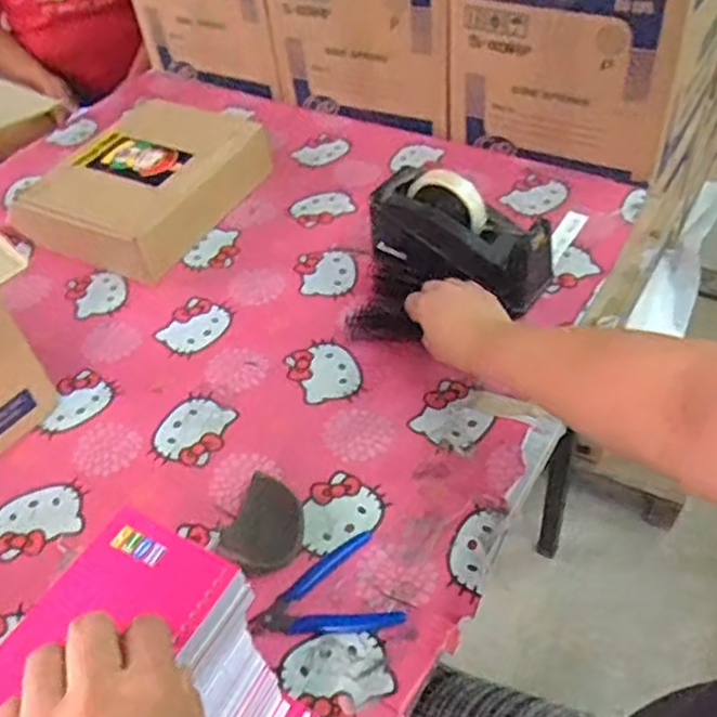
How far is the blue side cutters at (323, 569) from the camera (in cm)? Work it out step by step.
Opposite edges: (249, 620), (406, 618)
Physical size ~ 12.7 cm
Apparent size = sqrt((406 - 249)**2 + (620 - 618)**2) = 157 px
Focal length ~ 730 px
Distance = focal length * physical size / apparent size = 730 * 12.7 / 157 = 59.1 cm
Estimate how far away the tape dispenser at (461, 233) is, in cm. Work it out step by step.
Opposite edges: (370, 208), (553, 271)
Physical size ~ 21.1 cm
Apparent size = sqrt((553 - 370)**2 + (271 - 208)**2) = 194 px
Distance = focal length * physical size / apparent size = 730 * 21.1 / 194 = 79.4 cm
